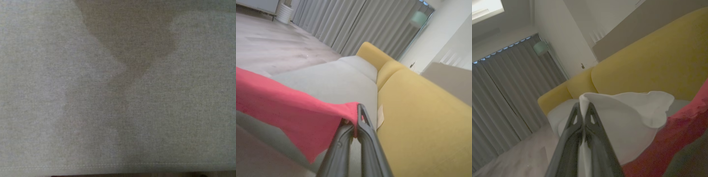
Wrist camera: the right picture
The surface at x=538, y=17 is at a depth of 2.793 m.
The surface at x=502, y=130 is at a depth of 2.993 m.
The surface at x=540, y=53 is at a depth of 2.964 m.
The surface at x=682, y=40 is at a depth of 0.594 m.
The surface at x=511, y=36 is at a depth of 3.183 m.
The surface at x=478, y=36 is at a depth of 2.702 m.
